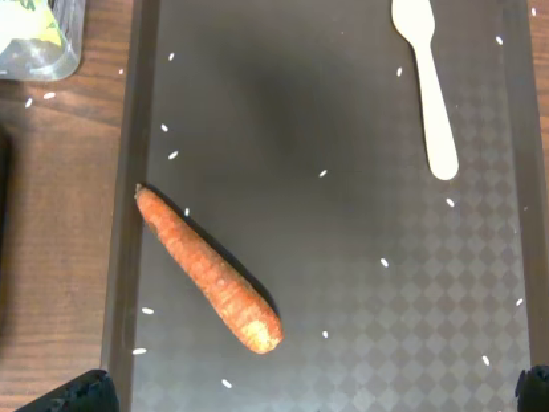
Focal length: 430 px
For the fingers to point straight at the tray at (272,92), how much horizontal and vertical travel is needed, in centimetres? 3.0 left, then 3.1 up
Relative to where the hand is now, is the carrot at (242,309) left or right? left
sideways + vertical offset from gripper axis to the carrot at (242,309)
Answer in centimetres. 4.1 left, then 7.4 down
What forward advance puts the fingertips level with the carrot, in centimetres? 13.5
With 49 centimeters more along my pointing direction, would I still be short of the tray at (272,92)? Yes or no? No.
